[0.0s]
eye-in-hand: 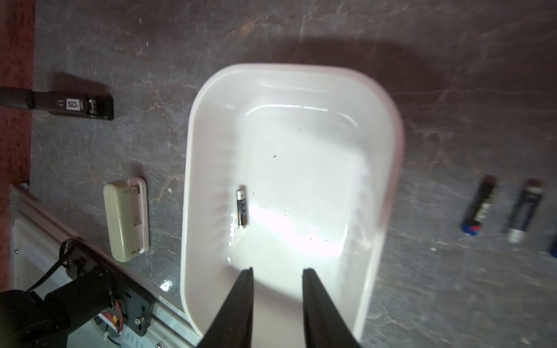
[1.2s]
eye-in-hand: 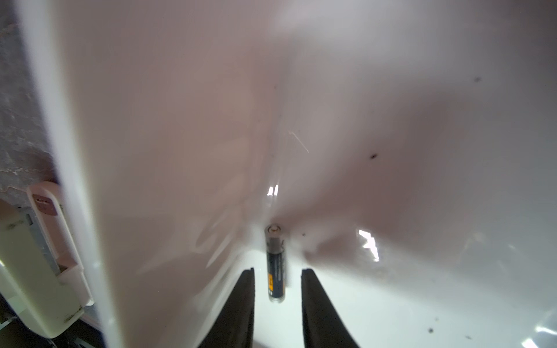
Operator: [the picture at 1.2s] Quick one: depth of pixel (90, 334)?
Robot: The camera's distance to pixel (90, 334) comes out to 0.202 meters.
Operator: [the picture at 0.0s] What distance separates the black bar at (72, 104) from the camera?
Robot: The black bar at (72, 104) sits 0.259 meters from the camera.
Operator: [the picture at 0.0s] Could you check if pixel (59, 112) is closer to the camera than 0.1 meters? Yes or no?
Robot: no
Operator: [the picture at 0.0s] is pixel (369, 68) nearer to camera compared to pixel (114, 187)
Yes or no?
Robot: yes
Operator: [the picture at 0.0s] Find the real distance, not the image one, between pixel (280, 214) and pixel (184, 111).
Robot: The straight-line distance between pixel (280, 214) and pixel (184, 111) is 0.169 meters.
